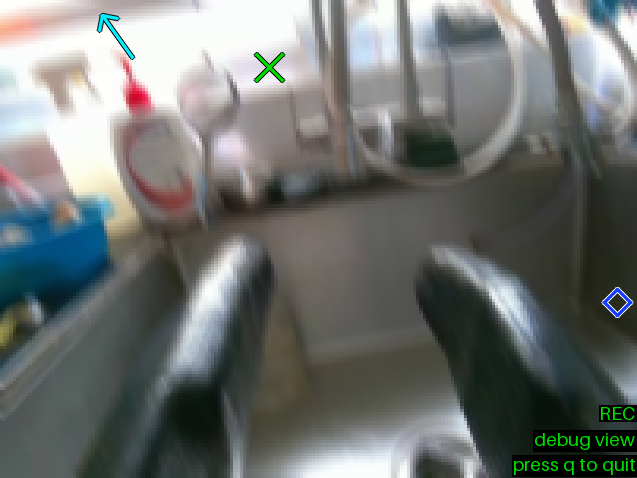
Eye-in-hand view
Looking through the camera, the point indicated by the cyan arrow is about 48.5 cm away.
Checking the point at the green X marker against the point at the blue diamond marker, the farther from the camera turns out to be the point at the green X marker.
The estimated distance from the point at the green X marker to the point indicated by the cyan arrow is 21.5 cm.
